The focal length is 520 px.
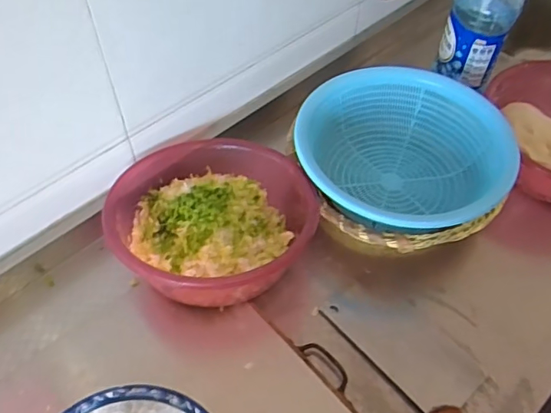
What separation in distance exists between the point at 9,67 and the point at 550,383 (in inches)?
26.03

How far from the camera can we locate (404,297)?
2.147ft

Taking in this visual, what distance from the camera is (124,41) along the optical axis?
0.576 metres

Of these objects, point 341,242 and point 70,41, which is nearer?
point 70,41

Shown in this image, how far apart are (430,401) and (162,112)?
0.480 metres

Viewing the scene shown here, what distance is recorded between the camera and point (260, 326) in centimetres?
59.9

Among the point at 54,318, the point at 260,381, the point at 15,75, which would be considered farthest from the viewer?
the point at 54,318

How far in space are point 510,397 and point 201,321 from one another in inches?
14.29

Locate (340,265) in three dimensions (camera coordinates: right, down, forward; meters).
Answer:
(0.085, 0.077, 0.678)

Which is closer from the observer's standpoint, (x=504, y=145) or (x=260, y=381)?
(x=260, y=381)

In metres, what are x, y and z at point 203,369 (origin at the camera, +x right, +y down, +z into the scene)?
(-0.080, 0.182, 0.576)

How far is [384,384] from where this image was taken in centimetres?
58.3

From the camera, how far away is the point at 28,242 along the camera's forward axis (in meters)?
0.652

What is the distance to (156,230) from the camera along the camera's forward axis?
62.8cm

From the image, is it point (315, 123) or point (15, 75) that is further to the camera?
point (315, 123)

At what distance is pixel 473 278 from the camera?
2.245 feet

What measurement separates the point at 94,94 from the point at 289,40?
1.120 ft

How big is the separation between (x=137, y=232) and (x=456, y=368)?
0.409 m

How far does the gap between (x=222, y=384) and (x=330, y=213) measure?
0.770 ft

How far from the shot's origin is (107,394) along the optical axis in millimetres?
486

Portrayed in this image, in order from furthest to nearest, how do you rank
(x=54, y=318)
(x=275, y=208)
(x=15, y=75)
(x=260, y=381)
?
(x=275, y=208) > (x=54, y=318) > (x=260, y=381) > (x=15, y=75)

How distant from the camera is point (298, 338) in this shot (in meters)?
0.610

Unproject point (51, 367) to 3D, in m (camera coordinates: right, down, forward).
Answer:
(-0.254, 0.182, 0.584)
